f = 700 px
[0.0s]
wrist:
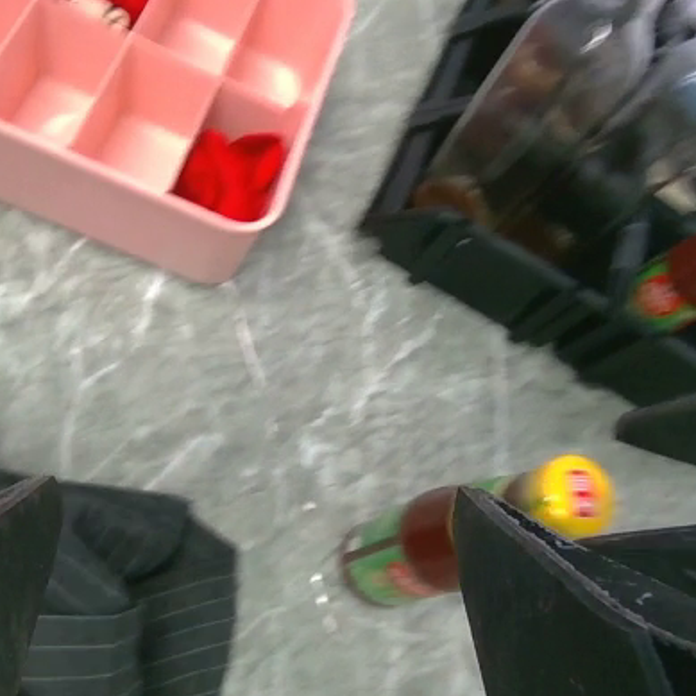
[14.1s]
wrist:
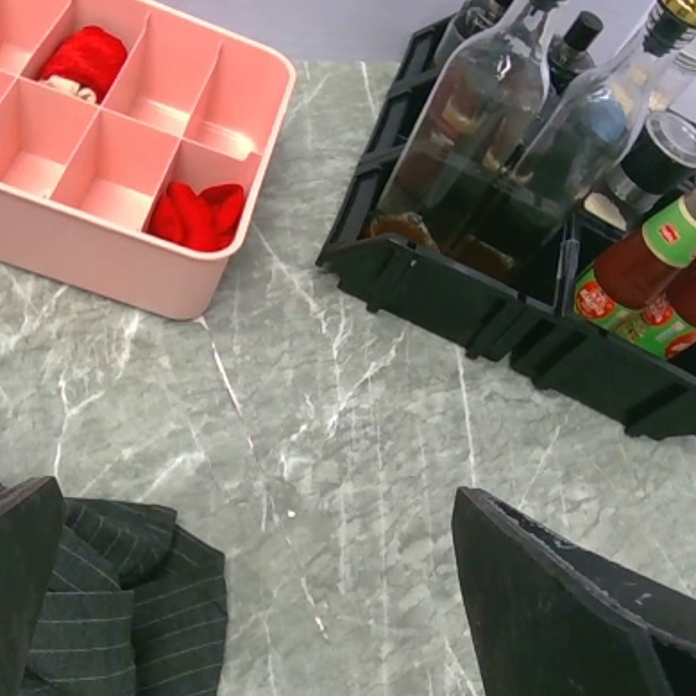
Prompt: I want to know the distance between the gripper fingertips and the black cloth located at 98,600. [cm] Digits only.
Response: 18.2

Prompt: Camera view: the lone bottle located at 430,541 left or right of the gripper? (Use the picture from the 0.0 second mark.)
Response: right

